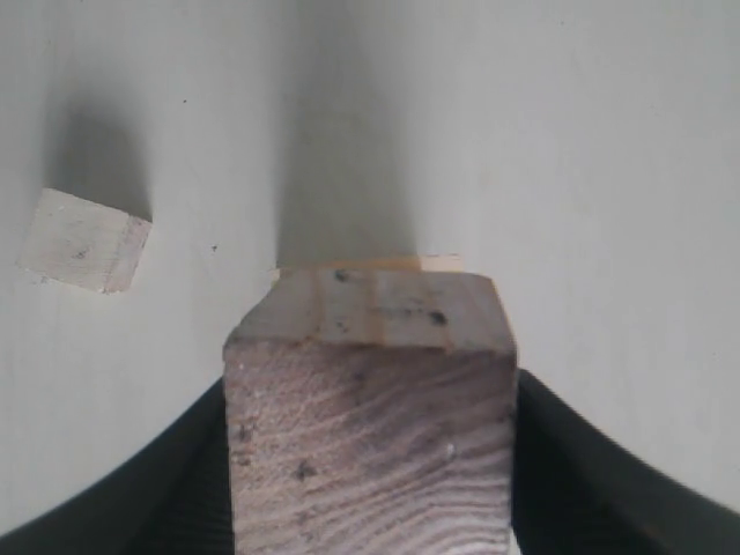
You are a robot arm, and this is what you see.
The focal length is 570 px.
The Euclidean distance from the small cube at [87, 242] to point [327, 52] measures 0.164 m.
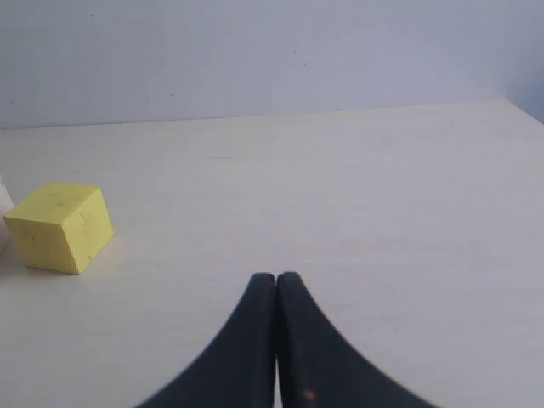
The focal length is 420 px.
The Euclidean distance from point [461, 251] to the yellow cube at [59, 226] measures 0.364 m.
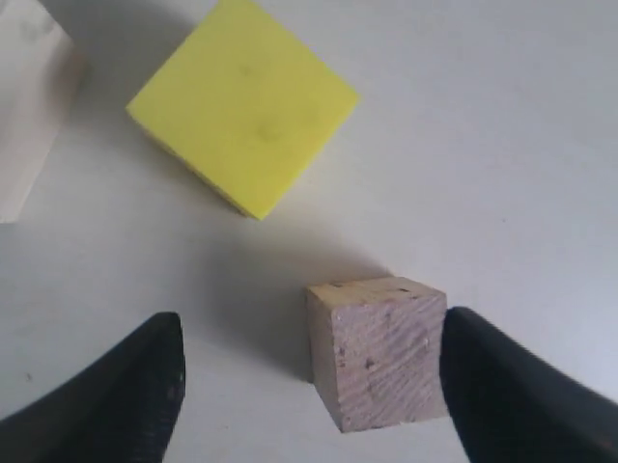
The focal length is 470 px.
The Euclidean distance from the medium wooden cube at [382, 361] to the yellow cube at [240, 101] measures 0.112 m.
